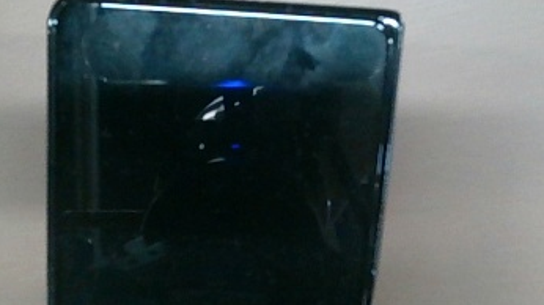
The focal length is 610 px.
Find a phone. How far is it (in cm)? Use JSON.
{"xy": [222, 128], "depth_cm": 12.1}
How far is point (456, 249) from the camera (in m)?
0.173
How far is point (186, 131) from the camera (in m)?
0.121
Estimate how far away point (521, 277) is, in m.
0.174
